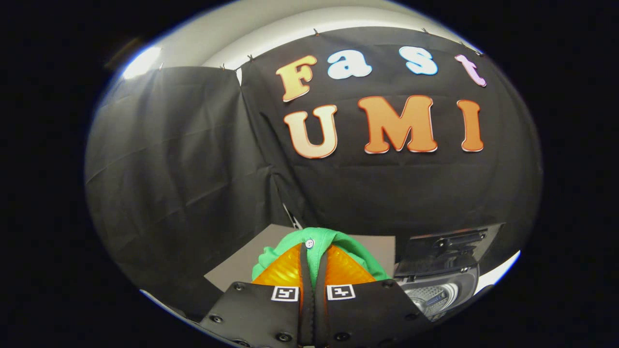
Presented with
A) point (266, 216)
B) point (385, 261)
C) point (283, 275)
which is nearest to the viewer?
point (283, 275)

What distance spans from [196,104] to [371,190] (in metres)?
1.23

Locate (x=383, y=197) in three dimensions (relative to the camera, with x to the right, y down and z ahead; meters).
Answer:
(0.410, 0.113, 0.860)

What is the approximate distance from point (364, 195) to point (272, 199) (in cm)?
65.4

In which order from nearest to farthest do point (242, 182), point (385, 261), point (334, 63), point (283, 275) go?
point (283, 275), point (385, 261), point (334, 63), point (242, 182)

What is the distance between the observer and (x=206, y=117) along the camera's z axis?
2.383 feet

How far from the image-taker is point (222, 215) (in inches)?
33.36

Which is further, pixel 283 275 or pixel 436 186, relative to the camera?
pixel 436 186

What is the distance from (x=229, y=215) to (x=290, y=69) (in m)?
1.15

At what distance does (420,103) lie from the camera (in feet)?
1.87

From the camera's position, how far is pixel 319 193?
1.07 metres

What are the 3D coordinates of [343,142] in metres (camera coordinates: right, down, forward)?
(0.167, -0.245, 0.850)

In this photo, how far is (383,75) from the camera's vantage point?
59.5 centimetres

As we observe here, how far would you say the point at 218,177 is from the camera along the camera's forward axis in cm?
83.0

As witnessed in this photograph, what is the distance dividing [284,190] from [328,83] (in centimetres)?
88.5

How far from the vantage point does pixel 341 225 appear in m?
1.11

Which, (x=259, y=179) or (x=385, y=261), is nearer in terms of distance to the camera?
(x=385, y=261)

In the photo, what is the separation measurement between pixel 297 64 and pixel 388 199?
1133 mm

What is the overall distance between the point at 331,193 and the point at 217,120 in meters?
0.92

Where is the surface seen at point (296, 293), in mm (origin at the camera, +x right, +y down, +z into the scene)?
(-9, 66, 61)

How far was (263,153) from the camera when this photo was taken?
1062 mm

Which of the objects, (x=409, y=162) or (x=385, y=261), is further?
(x=409, y=162)

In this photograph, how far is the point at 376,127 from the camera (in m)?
0.73
